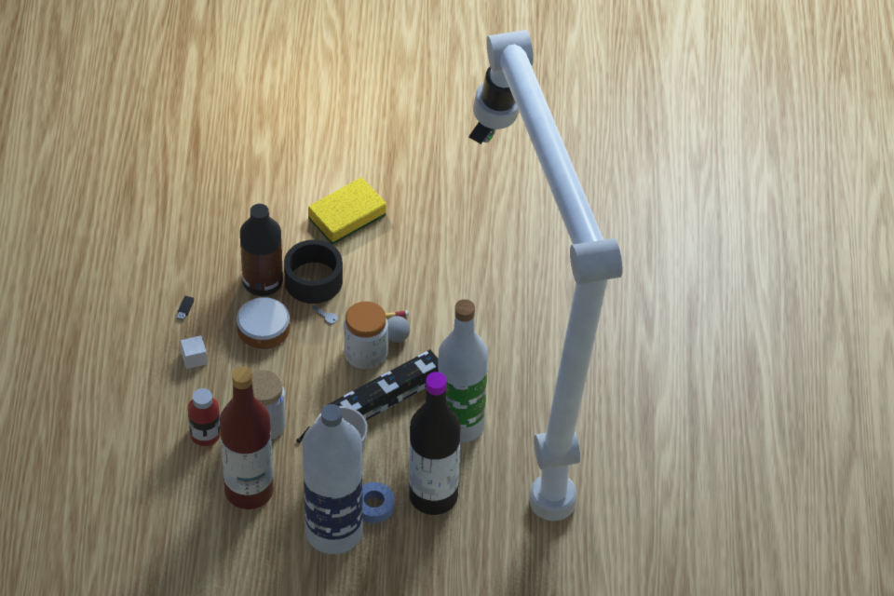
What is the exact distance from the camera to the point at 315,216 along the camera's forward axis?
16.514ft

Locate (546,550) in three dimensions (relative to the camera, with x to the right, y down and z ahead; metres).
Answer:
(0.152, 0.387, 4.674)

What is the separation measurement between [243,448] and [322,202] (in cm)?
61.1

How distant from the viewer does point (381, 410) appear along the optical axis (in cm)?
482.2

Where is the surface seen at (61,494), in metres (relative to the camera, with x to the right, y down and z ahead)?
(-0.595, 0.304, 4.721)

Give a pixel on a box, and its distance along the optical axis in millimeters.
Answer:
[391,386], 4803 millimeters

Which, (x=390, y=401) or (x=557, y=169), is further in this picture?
(x=390, y=401)

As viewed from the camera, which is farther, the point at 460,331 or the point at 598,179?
the point at 598,179

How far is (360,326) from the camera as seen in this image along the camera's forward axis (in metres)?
4.806

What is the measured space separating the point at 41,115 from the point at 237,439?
35.43 inches

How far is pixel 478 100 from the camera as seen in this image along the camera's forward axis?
182.31 inches

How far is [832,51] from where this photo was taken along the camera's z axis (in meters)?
5.313

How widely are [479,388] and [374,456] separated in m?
0.211

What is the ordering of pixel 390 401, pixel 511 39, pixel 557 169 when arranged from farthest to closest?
1. pixel 390 401
2. pixel 511 39
3. pixel 557 169

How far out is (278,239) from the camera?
487.9cm

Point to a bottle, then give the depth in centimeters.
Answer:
(204, 418), 472.6 centimeters

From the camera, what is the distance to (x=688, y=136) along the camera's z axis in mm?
5189

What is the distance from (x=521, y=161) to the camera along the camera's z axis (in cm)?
514.8

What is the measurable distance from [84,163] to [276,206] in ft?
1.105
